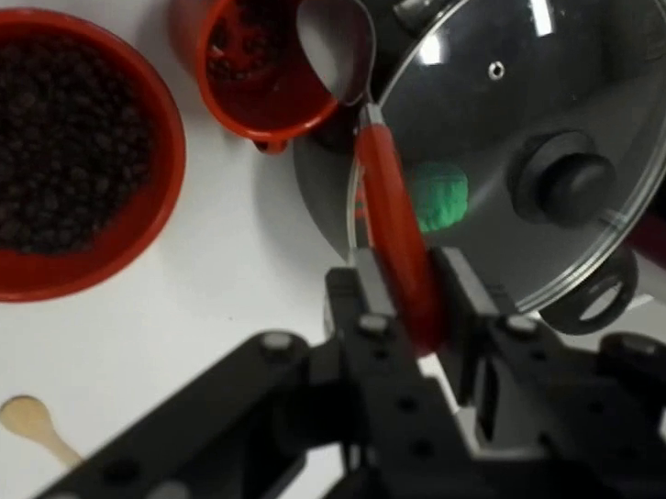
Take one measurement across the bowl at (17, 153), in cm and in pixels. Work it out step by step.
True size ≈ 15.3 cm
Endpoints: (17, 8), (17, 301)
Apparent size = 301 − 8 = 293 px
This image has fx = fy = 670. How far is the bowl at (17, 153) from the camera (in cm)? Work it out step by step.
Depth = focal length × true size / apparent size = 670 × 15.3 / 293 = 35.0 cm
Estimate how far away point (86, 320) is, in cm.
46.4
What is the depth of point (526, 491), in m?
0.09
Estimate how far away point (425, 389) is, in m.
0.10
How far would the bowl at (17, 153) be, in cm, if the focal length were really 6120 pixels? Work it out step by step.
Depth = focal length × true size / apparent size = 6120 × 15.3 / 293 = 319.6 cm
